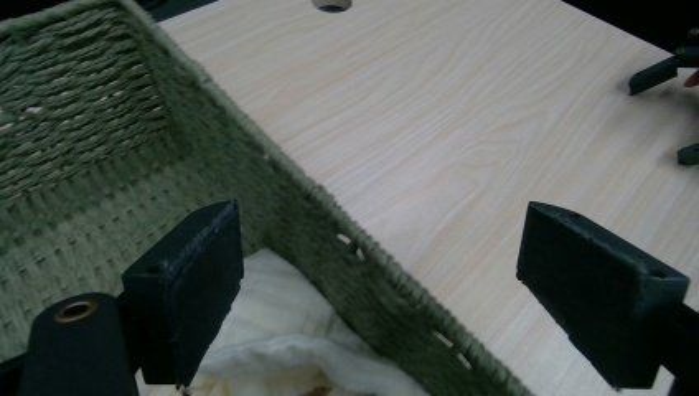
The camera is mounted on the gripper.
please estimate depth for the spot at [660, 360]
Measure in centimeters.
The depth is 6.5 cm.
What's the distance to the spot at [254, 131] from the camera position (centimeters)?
Its depth is about 15.7 cm.
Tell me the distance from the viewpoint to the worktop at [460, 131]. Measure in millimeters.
It's about 333 mm away.
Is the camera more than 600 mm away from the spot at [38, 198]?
no
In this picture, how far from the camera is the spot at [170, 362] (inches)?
2.6 in, roughly.
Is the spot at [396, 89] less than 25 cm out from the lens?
no
